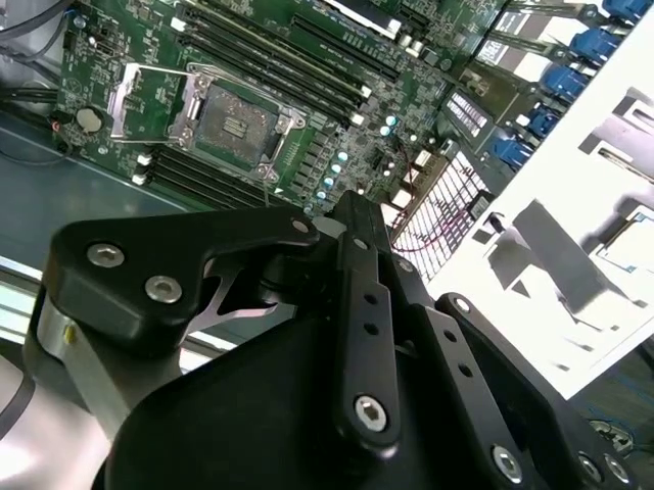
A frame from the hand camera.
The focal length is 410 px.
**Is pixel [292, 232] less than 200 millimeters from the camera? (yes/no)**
Yes

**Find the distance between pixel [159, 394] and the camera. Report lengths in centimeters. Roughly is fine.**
6 centimeters

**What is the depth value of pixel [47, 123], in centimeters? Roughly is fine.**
37 centimeters

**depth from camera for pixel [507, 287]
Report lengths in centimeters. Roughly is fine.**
39 centimeters

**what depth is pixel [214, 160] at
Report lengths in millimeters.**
357 millimeters

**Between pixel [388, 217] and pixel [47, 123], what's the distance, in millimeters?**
321 millimeters

